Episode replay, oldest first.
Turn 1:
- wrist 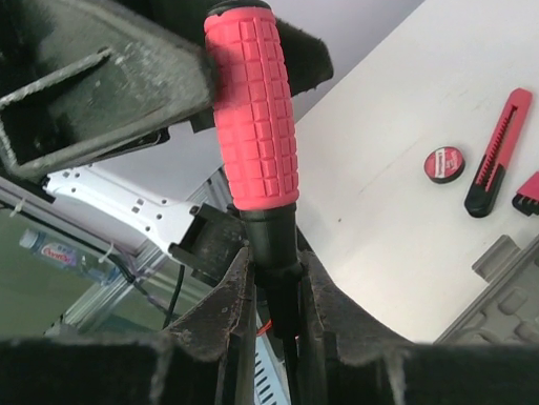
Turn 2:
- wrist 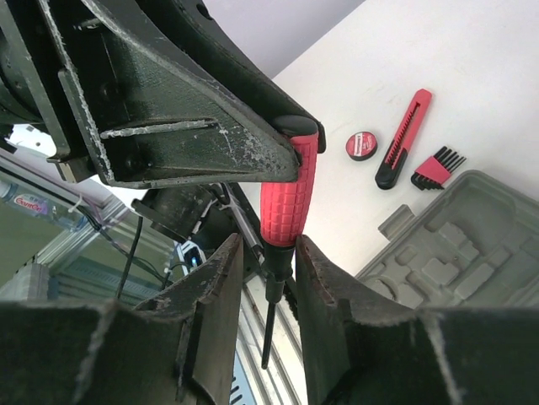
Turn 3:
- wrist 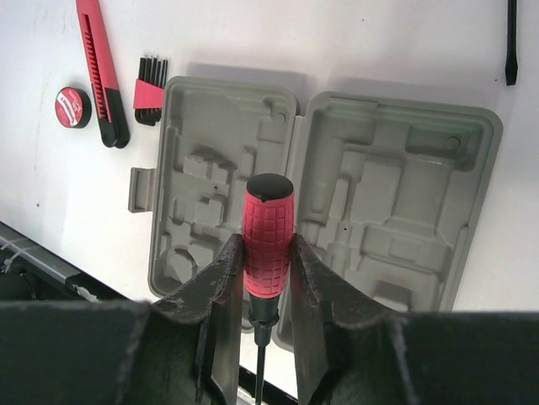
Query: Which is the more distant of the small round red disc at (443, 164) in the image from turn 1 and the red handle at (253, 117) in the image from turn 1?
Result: the small round red disc
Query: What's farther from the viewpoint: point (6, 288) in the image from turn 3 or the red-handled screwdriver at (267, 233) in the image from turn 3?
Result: point (6, 288) in the image from turn 3
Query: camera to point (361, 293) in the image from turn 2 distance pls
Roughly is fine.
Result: 8 centimetres
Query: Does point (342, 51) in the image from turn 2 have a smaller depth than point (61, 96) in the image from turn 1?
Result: no
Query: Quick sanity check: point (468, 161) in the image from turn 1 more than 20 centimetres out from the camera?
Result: yes
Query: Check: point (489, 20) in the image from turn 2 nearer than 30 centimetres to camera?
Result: no
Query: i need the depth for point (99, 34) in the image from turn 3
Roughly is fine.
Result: 32 centimetres
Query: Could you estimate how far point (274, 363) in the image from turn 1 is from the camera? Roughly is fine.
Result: 47 centimetres
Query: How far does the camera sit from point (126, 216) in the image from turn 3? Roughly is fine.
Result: 35 centimetres
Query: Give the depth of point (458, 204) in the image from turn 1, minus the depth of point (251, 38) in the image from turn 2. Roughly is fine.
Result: -22 centimetres
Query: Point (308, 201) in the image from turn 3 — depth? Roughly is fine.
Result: 25 centimetres
